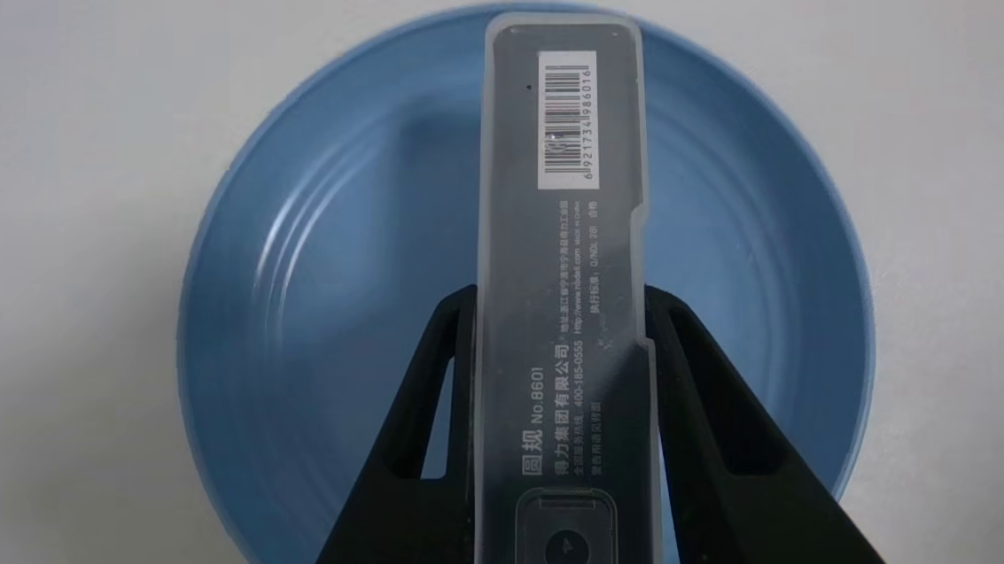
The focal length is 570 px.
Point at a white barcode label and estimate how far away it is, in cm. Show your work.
Pixel: (567, 119)
Opposite edges: (538, 119), (597, 119)
Apparent size = 597 - 538 = 59 px
Actual size ≈ 1.2 cm
Depth = focal length * actual size / apparent size = 570 * 1.2 / 59 = 11.6 cm
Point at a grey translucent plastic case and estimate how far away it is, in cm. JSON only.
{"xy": [564, 293], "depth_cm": 11.1}
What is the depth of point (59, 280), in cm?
20.6
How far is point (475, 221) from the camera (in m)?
0.190
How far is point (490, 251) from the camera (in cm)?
11.3
